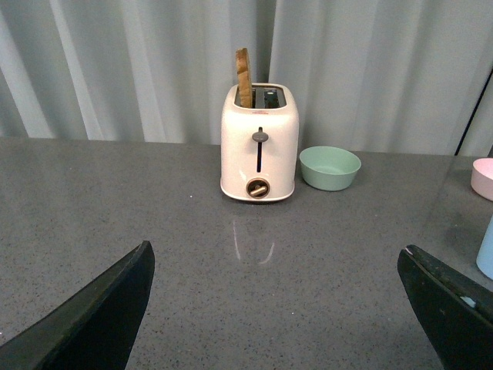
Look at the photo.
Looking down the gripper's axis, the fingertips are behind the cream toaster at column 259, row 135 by 35 cm.
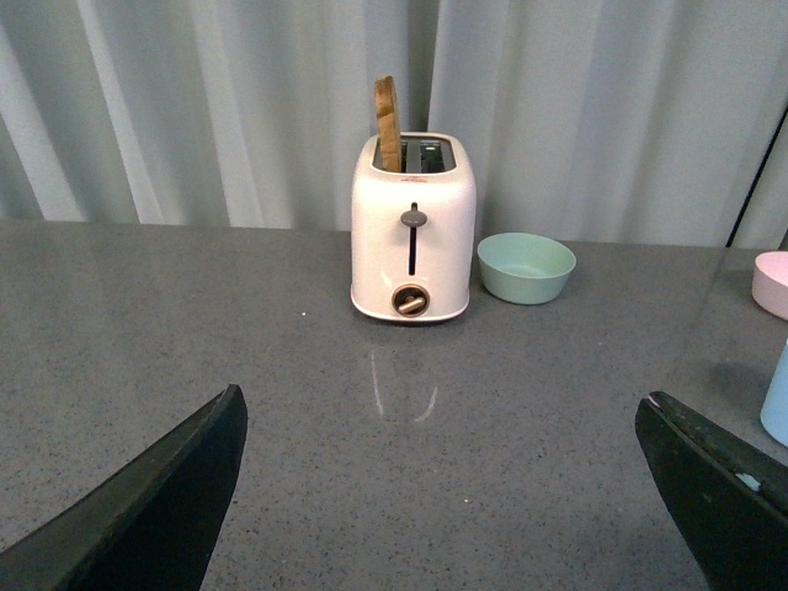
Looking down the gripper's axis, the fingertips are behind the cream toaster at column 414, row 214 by 35 cm.
